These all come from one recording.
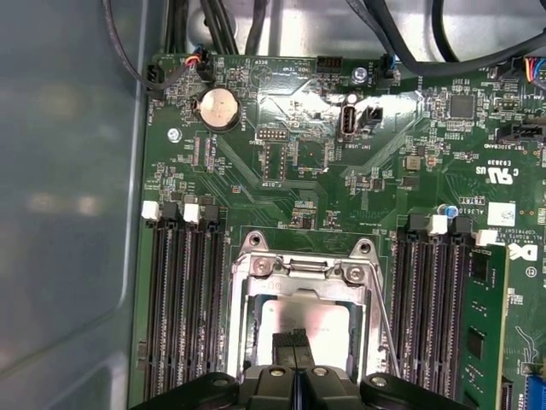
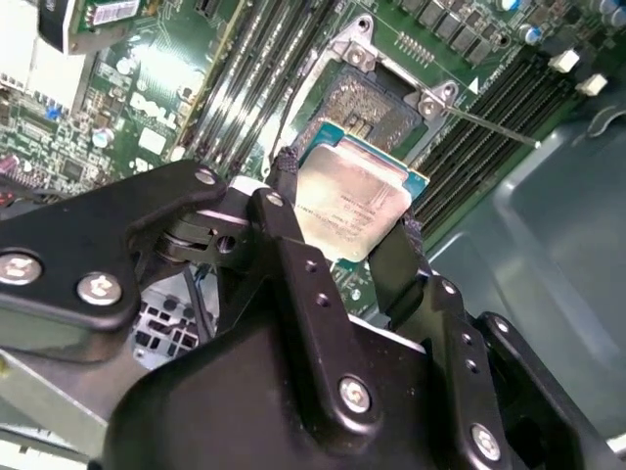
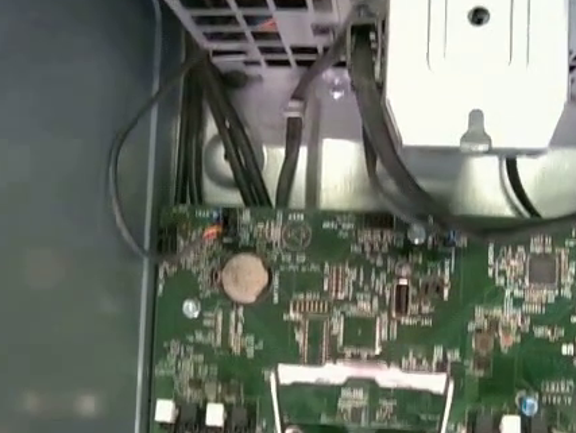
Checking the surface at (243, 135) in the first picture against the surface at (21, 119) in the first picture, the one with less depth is the surface at (21, 119) in the first picture.
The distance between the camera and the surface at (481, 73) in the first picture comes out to 16.8 cm.
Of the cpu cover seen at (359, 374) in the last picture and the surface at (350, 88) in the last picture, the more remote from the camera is the surface at (350, 88) in the last picture.
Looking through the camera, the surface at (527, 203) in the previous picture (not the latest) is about 21.1 cm away.
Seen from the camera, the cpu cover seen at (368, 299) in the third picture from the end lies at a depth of 16.7 cm.
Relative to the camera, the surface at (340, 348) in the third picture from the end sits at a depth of 16.4 cm.
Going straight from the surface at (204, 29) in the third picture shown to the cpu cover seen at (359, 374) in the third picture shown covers 13.8 cm.
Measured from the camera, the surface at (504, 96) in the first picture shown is 16.8 cm away.
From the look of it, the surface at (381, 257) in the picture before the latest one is 15.1 cm from the camera.
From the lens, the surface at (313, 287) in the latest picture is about 22.5 cm away.
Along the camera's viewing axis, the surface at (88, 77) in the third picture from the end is 13.4 cm out.
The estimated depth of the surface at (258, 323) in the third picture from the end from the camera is 16.9 cm.
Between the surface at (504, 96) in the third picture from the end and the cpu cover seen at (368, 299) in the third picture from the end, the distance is 12.2 cm.
